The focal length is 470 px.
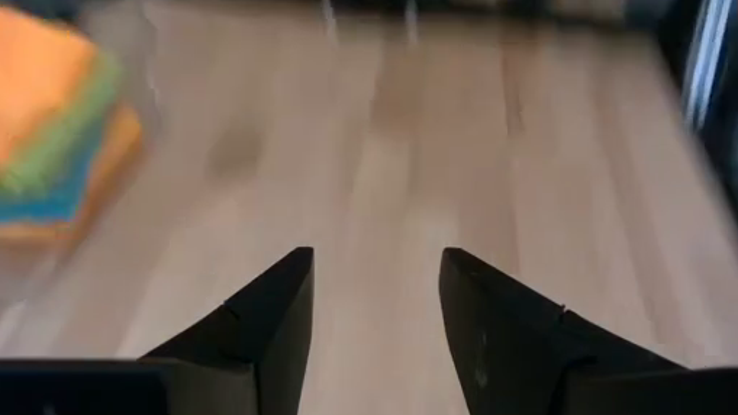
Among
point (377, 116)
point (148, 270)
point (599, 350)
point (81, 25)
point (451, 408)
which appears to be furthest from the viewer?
point (81, 25)

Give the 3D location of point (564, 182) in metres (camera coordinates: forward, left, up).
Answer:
(0.437, -0.177, 0.023)

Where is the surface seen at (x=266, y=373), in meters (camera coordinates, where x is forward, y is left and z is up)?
(0.062, 0.014, -0.022)

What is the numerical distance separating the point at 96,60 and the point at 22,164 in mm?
110

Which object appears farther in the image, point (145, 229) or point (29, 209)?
point (145, 229)

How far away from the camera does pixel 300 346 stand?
0.280 feet

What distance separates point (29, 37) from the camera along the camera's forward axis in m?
0.345

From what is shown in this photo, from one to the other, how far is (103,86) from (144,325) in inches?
7.64

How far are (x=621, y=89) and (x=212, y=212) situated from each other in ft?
1.472

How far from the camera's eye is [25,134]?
31.1 centimetres

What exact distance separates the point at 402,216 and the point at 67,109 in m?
0.277

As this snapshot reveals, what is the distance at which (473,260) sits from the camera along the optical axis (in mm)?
99

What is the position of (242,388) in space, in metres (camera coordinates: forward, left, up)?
(0.053, 0.014, -0.020)

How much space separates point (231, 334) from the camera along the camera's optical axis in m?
0.065

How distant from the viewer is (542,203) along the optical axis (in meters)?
0.420

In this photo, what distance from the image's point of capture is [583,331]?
0.069 m

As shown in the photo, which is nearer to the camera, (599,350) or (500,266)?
(599,350)

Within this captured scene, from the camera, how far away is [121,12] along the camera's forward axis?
1.872ft

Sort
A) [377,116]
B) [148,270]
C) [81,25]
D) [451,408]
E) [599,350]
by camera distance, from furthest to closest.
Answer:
[81,25] > [377,116] > [148,270] > [451,408] > [599,350]

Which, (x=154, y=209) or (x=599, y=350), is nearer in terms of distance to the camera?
(x=599, y=350)

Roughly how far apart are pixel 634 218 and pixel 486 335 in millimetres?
393

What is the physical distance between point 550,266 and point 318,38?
0.366m

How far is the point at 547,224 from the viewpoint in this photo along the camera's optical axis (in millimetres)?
407
